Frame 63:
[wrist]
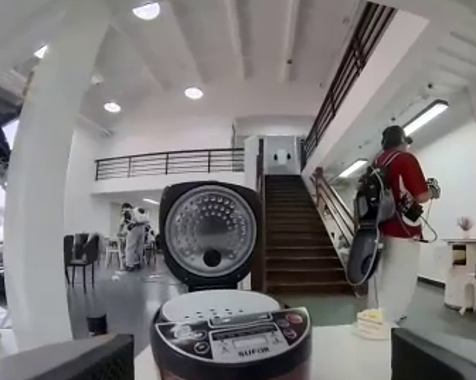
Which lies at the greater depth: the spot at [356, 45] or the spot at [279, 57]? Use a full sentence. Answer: Comparing the spot at [279, 57] and the spot at [356, 45], the more distant object is the spot at [279, 57].
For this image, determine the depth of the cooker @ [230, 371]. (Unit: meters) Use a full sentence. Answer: The cooker @ [230, 371] has a depth from the camera of 0.17 meters.
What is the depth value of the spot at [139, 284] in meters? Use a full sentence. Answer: Looking through the camera, the spot at [139, 284] is about 3.23 meters away.
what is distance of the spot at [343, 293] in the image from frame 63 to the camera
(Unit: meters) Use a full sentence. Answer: Seen from the camera, the spot at [343, 293] in the image from frame 63 lies at a depth of 2.35 meters.
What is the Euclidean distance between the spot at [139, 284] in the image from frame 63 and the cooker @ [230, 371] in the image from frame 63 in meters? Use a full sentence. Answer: Going straight from the spot at [139, 284] in the image from frame 63 to the cooker @ [230, 371] in the image from frame 63 covers 3.75 meters.
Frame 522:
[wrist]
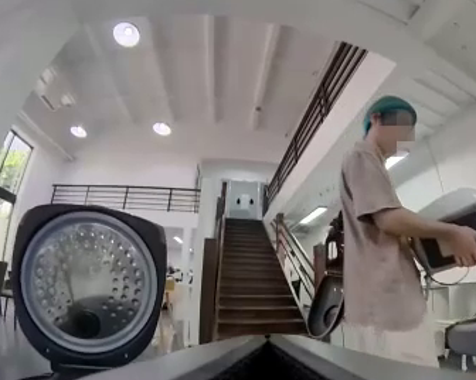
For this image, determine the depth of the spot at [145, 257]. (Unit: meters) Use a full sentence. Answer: The camera sees the spot at [145, 257] at a depth of 0.34 meters.
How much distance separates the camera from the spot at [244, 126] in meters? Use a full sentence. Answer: The spot at [244, 126] lies at roughly 6.94 meters from the camera.
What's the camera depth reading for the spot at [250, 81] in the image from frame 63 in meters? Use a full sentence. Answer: The distance between the lens and the spot at [250, 81] in the image from frame 63 is 6.46 meters.
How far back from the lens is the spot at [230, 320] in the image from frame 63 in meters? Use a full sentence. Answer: The depth at the spot at [230, 320] in the image from frame 63 is 0.24 meters.
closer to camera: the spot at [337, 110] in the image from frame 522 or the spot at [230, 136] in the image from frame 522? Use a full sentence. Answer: From the camera's viewpoint, the closer of the spot at [337, 110] in the image from frame 522 and the spot at [230, 136] in the image from frame 522 is the spot at [337, 110] in the image from frame 522.
